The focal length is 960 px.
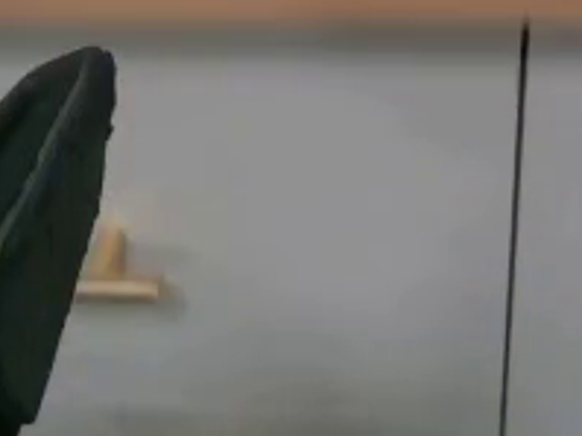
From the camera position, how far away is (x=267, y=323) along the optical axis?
0.43 m

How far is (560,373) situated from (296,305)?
129mm

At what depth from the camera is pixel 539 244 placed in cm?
37.4

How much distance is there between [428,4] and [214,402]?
10.54 inches

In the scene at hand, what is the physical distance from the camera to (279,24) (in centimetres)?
29.0

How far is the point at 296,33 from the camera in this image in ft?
1.00

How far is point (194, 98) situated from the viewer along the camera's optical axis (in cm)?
33.3

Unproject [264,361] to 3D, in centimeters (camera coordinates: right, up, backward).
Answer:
(-1.0, -6.4, -45.6)

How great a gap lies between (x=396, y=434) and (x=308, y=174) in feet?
0.64

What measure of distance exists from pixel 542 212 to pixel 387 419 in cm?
16.9

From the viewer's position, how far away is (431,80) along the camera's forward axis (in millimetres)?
315

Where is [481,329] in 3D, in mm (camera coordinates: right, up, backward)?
(84, -48, -422)

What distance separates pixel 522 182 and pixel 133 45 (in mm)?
146

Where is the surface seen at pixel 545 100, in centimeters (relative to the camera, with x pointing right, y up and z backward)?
(8.6, 4.0, -31.6)

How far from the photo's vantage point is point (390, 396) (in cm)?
47.0

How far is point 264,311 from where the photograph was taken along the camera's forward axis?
42.6cm

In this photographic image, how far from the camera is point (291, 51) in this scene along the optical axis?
0.31 m
